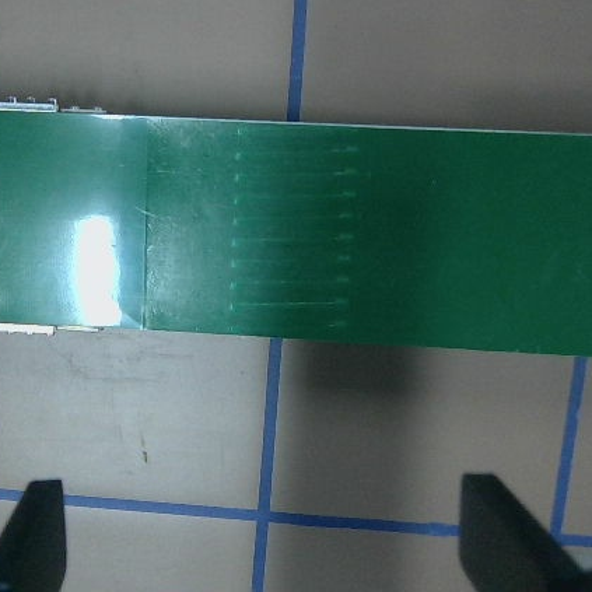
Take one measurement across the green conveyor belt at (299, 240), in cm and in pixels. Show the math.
Real size ≈ 14.4 cm
Edge pixels: (295, 336), (305, 123)
Size in pixels = sqrt((305 - 295)^2 + (336 - 123)^2) = 213 px
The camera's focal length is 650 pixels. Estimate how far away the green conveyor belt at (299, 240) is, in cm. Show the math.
Depth = focal length * real size / size in pixels = 650 * 14.4 / 213 = 43.9 cm
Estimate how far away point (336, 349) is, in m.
0.524
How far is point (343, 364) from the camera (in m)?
0.525
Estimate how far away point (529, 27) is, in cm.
48.5
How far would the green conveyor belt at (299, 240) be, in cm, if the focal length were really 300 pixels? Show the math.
Depth = focal length * real size / size in pixels = 300 * 14.4 / 213 = 20.3 cm
